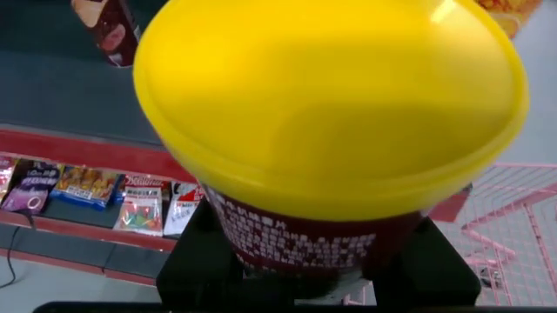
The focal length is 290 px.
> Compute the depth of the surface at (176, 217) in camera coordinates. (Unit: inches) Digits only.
27.4
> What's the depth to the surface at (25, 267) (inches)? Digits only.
43.6
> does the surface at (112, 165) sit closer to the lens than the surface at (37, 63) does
yes
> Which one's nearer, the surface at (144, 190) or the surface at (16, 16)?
surface at (16, 16)
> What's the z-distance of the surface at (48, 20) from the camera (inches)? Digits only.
19.7
